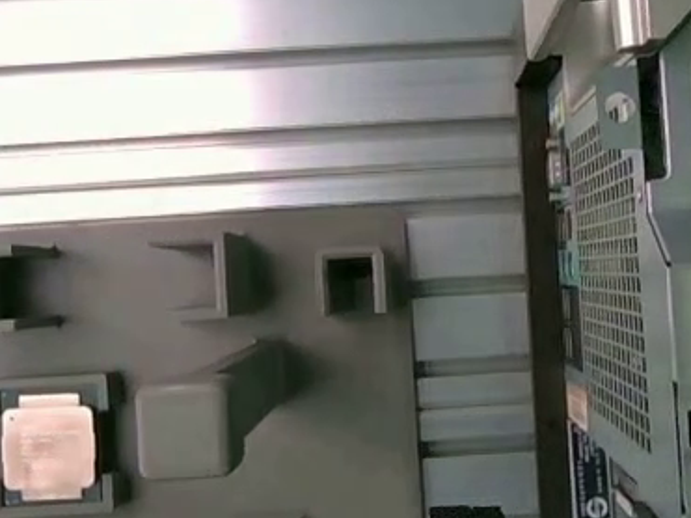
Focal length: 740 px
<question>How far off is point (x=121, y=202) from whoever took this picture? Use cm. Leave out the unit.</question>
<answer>38.1</answer>
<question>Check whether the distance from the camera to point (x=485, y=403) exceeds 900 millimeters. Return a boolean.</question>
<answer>false</answer>
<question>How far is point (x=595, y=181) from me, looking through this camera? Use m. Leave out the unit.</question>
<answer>0.268</answer>
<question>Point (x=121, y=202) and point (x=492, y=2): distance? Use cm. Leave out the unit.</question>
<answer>21.1</answer>
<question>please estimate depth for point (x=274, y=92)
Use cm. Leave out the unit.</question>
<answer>37.5</answer>
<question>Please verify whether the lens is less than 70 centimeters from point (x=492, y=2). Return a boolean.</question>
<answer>true</answer>
